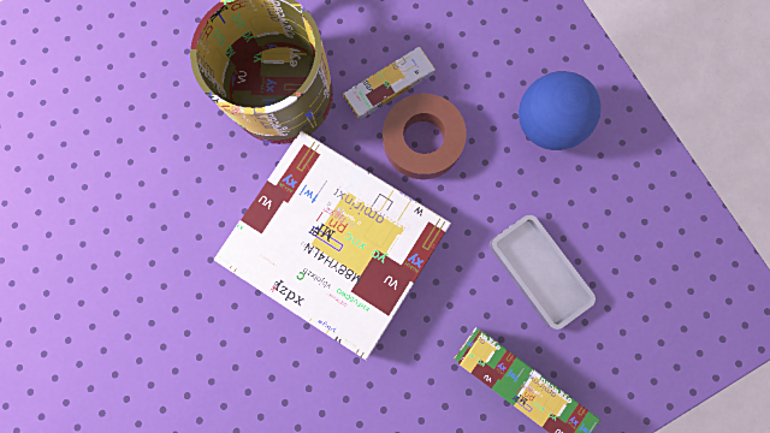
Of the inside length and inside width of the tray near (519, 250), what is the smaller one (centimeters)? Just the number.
3

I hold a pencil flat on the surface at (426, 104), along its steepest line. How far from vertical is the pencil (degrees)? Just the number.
90

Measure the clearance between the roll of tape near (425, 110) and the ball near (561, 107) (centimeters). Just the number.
4

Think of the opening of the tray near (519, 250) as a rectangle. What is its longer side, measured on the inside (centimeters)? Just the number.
7

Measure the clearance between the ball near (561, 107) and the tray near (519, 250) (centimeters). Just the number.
5

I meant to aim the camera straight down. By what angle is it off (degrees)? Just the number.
8

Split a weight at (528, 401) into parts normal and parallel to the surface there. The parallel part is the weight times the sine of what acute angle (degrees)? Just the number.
0

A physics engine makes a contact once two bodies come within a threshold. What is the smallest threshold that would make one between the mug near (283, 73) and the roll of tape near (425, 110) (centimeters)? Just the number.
5

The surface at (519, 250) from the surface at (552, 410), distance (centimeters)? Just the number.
11

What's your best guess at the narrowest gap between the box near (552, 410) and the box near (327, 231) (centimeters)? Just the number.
5

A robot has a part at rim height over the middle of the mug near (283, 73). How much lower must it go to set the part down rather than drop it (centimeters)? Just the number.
7

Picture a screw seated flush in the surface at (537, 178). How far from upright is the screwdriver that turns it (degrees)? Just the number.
0

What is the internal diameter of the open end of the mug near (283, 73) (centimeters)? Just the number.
8

